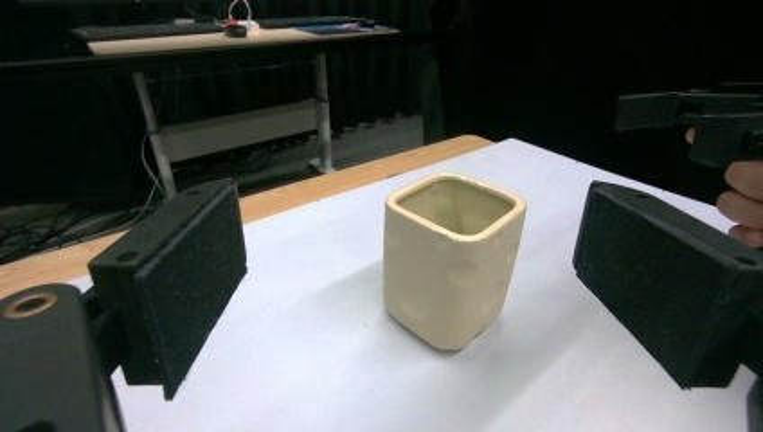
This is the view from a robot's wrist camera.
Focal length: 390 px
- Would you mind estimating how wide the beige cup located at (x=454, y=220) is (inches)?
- about 3.7 inches
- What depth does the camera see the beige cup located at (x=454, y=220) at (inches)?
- about 13.1 inches
